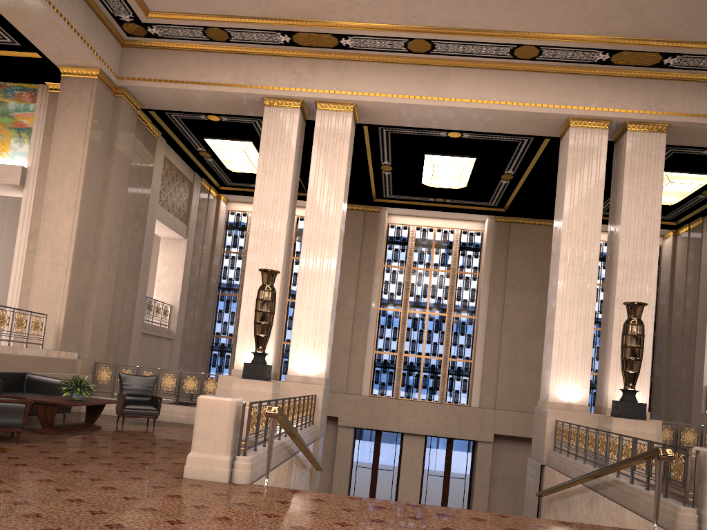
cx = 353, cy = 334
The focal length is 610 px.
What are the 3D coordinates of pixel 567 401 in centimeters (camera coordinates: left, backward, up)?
(-383, -1088, -119)

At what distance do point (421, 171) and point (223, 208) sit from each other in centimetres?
679

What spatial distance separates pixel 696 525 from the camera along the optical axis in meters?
5.57

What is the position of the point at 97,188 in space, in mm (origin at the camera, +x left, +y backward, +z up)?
(4914, -11686, 2807)

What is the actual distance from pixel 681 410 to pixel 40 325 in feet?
50.8

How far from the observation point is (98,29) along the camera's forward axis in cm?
1097

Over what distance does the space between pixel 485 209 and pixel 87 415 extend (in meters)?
12.7

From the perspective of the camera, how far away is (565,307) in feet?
36.1

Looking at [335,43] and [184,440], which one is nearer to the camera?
[184,440]

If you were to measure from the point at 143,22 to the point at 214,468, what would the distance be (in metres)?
9.12

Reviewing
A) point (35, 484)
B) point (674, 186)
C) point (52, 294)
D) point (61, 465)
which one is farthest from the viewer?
point (674, 186)

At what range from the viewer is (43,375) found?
10231 mm

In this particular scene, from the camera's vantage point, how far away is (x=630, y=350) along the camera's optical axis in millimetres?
9509

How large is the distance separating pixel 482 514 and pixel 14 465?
4378 mm

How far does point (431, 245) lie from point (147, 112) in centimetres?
905

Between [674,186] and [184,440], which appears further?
[674,186]

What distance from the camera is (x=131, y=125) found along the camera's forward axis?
12446 mm

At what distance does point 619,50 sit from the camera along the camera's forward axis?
1050 cm

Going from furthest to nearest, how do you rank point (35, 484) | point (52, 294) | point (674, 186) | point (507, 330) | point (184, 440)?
point (507, 330), point (674, 186), point (52, 294), point (184, 440), point (35, 484)

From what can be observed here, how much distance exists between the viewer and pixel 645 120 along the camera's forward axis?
36.3ft

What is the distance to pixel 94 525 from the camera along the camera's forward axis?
3.96 m

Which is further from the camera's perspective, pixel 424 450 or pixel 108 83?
pixel 424 450

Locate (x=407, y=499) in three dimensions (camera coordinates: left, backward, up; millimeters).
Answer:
(-1528, -17368, -4719)
